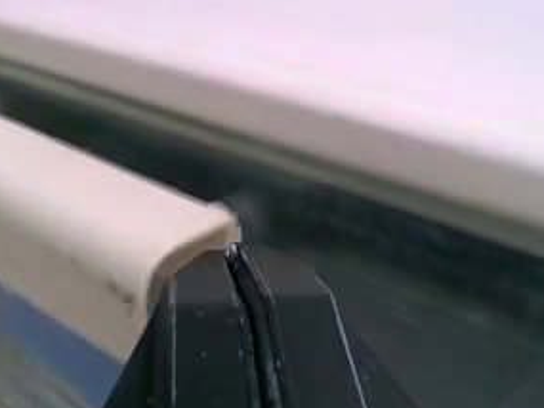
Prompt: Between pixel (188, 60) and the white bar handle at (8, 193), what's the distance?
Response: Best guess: 1.8 inches.

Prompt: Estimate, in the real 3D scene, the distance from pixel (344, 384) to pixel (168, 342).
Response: Roughly 0.7 inches.

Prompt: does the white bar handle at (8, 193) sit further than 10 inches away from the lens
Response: No.

